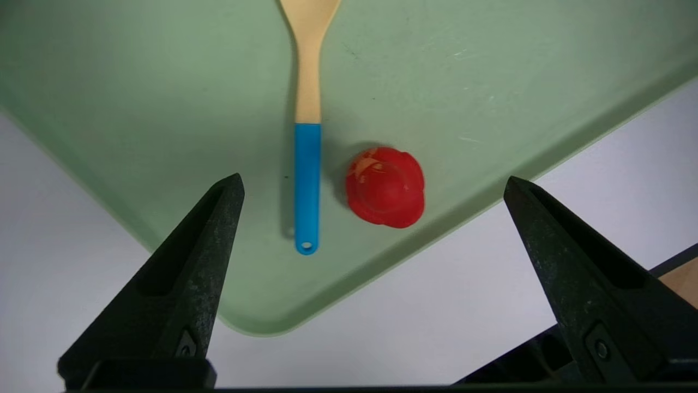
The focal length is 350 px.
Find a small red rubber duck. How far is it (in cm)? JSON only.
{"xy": [384, 173], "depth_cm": 17.9}
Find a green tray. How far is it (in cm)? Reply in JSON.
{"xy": [486, 83], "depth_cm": 20.9}
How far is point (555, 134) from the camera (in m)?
0.23
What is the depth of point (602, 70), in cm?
21.6
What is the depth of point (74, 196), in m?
0.20
